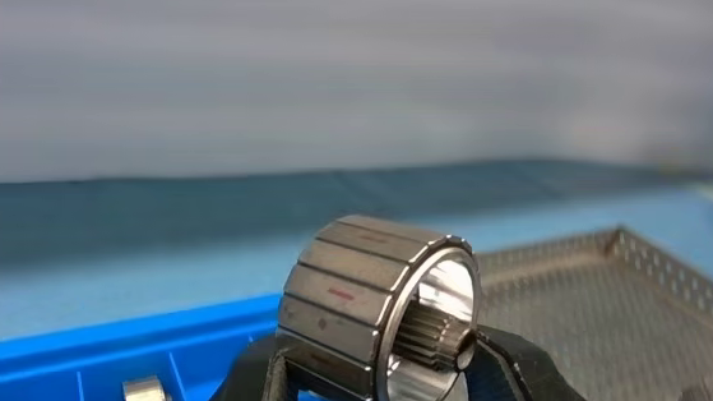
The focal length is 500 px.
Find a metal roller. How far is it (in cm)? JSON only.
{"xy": [378, 310], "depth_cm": 8.4}
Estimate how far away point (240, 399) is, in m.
0.074
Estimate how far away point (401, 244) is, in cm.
9.3
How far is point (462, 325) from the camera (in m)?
0.096
